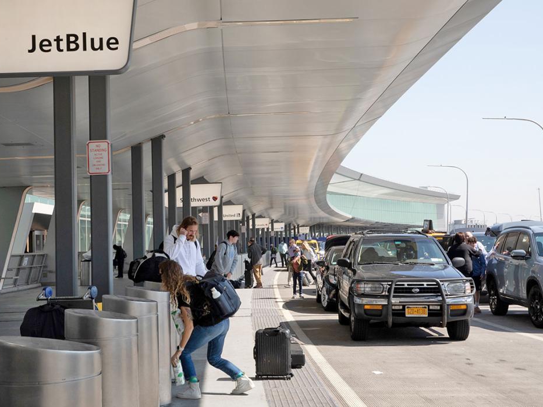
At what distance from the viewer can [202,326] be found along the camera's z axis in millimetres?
8099

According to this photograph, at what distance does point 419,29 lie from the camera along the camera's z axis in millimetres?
12133

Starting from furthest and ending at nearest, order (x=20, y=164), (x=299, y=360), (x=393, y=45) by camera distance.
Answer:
(x=20, y=164)
(x=393, y=45)
(x=299, y=360)

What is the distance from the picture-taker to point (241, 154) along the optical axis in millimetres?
27747

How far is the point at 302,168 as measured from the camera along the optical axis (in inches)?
1308

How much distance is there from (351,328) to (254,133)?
397 inches

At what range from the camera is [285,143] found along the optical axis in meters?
25.0

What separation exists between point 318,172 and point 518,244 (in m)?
18.7

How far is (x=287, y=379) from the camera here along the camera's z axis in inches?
382

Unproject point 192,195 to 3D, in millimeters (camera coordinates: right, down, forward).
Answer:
(-3051, -305, 30724)

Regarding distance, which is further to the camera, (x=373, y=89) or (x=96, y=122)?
(x=373, y=89)

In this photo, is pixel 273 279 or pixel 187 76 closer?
pixel 187 76

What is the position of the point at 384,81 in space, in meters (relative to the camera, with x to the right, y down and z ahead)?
(2.27, -2.47, 15.94)

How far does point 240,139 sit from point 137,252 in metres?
4.95

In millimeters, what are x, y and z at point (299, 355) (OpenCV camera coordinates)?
(353, 1926, 10017)

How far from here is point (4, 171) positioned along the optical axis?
25.1 m

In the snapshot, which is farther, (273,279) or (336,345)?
(273,279)

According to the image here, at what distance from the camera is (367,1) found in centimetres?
1052

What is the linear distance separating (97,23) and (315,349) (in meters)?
8.15

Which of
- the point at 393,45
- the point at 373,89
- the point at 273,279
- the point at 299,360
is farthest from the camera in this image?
the point at 273,279

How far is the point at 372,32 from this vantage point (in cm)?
1209

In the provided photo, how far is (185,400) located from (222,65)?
7.00 metres

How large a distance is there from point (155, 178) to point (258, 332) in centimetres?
1267
